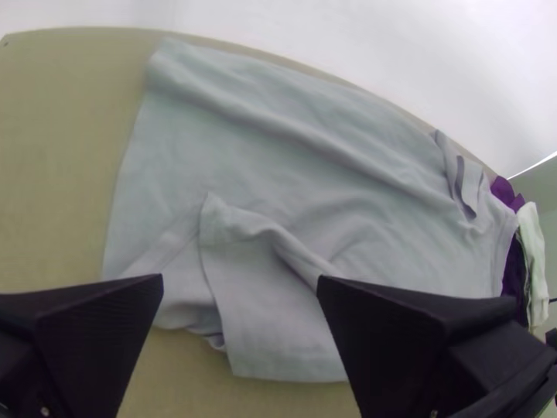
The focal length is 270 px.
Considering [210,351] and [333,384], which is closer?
[210,351]

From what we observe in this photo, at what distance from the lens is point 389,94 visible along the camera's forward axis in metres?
0.468

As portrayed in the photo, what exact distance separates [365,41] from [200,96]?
0.336 metres

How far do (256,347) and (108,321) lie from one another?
139mm

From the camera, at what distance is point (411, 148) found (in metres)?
0.364

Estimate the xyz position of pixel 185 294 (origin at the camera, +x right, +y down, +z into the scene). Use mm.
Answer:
(-65, 61, 174)

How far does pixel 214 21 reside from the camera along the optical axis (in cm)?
35.4

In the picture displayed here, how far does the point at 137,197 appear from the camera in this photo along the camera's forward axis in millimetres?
191

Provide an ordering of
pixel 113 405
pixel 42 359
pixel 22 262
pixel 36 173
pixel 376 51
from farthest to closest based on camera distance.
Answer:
pixel 376 51 → pixel 36 173 → pixel 22 262 → pixel 113 405 → pixel 42 359

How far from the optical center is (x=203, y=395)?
16.5cm

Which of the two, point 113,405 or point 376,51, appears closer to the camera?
point 113,405

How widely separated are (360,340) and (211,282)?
0.131m

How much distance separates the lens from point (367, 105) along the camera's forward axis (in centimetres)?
34.9

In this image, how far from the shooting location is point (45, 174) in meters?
0.161

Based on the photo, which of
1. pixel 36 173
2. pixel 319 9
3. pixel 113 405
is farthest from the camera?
pixel 319 9

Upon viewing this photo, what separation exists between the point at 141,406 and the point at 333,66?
55.1cm

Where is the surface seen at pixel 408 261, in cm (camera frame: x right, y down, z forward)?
(15.7, 6.0, 28.9)

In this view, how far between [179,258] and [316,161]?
0.167 m

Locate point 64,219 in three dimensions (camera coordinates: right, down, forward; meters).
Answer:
(-0.167, 0.008, 0.161)

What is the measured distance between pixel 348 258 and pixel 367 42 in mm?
383

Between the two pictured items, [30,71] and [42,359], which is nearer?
[42,359]

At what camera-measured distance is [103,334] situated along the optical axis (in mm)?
56

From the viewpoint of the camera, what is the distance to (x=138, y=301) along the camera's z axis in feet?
0.256
